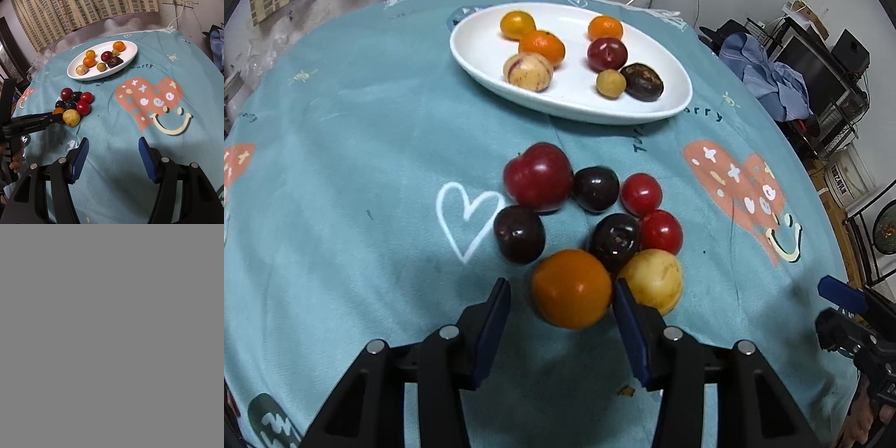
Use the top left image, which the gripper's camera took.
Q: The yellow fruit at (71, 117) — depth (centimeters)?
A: 20.9 centimeters
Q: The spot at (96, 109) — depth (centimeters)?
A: 23.2 centimeters
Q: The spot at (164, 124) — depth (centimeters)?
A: 16.8 centimeters
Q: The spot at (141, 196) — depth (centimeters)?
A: 11.6 centimeters
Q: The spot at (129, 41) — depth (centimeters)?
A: 33.1 centimeters
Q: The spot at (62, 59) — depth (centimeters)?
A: 51.2 centimeters
